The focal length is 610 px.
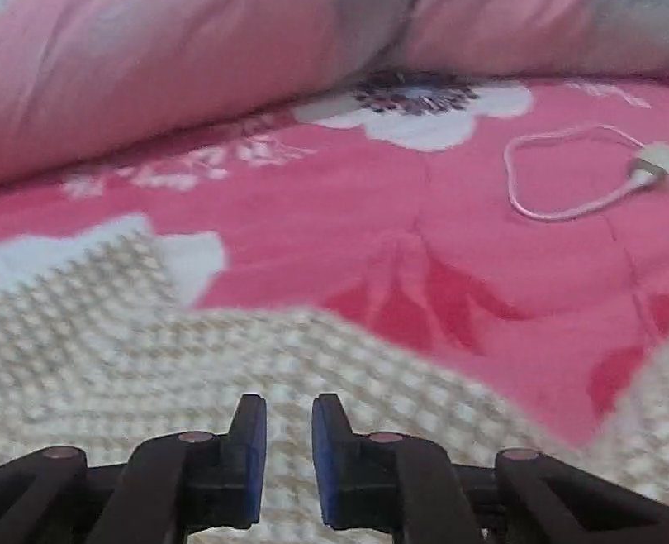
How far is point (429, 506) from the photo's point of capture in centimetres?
7.6

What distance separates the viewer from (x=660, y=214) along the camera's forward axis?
0.367 m

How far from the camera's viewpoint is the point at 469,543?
66 mm

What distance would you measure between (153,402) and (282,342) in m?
0.065

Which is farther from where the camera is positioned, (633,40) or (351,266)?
(633,40)

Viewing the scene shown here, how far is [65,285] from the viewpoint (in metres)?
0.301

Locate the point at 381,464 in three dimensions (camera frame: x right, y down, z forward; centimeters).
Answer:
(0.8, 3.0, 9.4)

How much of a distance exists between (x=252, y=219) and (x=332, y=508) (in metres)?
0.315

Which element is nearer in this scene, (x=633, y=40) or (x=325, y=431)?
(x=325, y=431)

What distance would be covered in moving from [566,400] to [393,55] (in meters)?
0.381

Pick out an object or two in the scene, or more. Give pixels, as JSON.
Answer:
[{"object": "white charger cable", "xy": [604, 174]}]

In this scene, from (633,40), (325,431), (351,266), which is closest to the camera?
(325,431)

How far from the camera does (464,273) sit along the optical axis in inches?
13.20

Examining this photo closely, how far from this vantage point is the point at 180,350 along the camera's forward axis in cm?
27.4

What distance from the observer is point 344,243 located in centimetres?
36.5

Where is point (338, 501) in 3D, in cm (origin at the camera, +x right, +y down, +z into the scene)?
(0.1, 3.5, 8.9)

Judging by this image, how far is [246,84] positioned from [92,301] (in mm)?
256

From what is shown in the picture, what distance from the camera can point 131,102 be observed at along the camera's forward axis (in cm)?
44.9
